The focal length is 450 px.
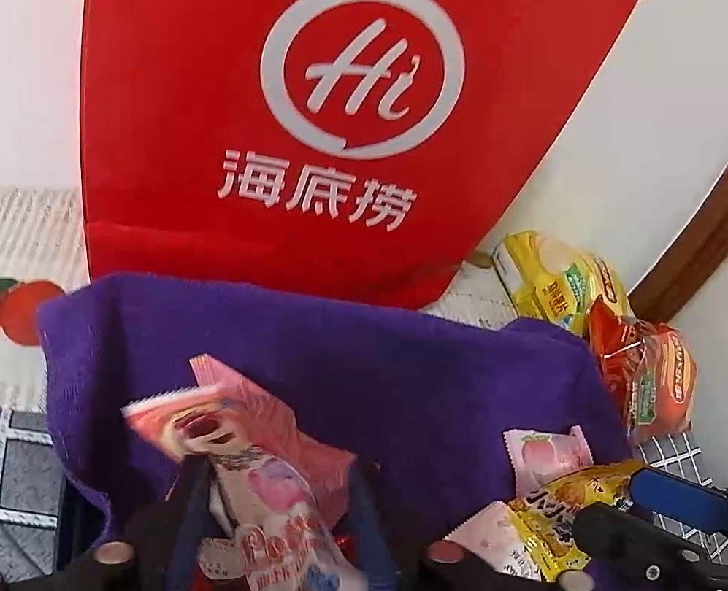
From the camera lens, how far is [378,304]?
0.932ft

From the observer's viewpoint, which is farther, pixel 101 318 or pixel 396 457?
pixel 396 457

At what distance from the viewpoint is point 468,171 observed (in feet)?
0.720

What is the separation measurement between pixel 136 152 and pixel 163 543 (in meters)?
0.165

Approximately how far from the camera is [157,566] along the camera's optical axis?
6.4 cm

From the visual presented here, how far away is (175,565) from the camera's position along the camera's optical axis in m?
0.067

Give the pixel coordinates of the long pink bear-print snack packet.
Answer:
[280, 541]

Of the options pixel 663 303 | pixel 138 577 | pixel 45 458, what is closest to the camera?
pixel 138 577

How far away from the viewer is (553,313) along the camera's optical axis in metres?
0.350

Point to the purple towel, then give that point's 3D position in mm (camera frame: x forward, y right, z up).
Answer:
(396, 373), at (258, 19, -44)

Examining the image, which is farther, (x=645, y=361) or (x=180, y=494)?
(x=645, y=361)

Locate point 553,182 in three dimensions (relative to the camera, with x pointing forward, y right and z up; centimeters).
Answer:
(40.9, 19.1, 11.4)

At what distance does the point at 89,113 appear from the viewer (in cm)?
15.1

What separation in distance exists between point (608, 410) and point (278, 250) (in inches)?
10.03

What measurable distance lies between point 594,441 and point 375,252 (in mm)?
204

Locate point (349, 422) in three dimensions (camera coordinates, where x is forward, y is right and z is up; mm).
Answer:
(230, -7, -67)

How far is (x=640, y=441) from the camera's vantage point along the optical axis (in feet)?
1.054

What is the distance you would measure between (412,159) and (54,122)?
0.237m

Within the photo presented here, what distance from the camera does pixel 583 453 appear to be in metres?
0.270
